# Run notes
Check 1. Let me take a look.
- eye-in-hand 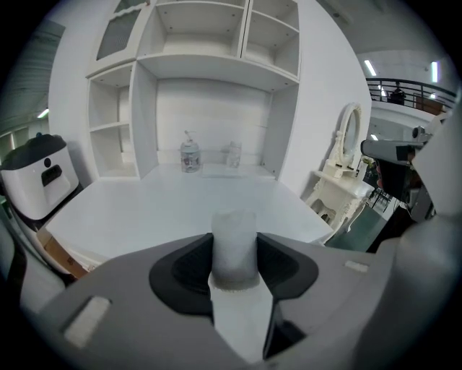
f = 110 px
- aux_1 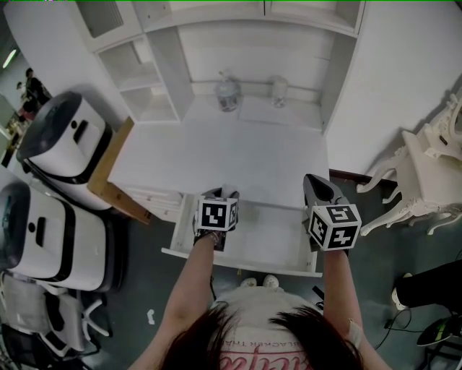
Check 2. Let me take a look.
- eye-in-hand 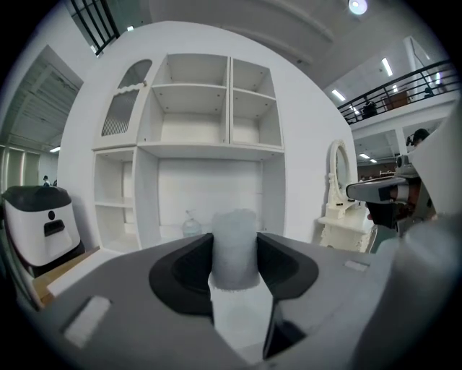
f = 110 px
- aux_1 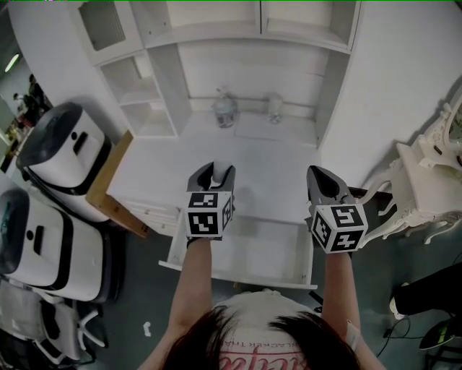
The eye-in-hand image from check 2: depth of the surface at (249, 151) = 50.9cm.
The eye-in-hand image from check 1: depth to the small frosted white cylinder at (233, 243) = 7.9cm.
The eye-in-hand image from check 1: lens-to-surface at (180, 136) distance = 57.0cm.
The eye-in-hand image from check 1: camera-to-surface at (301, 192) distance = 104.3cm.
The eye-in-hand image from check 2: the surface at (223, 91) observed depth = 45.5cm.
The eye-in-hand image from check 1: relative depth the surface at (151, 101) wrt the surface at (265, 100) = -17.7cm.
